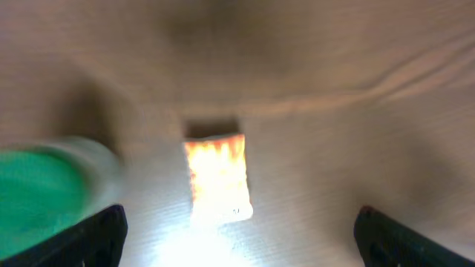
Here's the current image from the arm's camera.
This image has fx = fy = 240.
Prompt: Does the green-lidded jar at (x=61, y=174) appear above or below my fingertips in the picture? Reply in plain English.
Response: The green-lidded jar at (x=61, y=174) appears above the fingertips in the picture.

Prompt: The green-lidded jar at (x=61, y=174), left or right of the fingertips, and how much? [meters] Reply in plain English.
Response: Around 0.097 m to the left.

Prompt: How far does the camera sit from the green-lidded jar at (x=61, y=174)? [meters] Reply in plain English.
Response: Roughly 0.132 m from the viewpoint.

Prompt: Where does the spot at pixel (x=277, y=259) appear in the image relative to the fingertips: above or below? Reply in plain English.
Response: In the image, the spot at pixel (x=277, y=259) is below the fingertips.

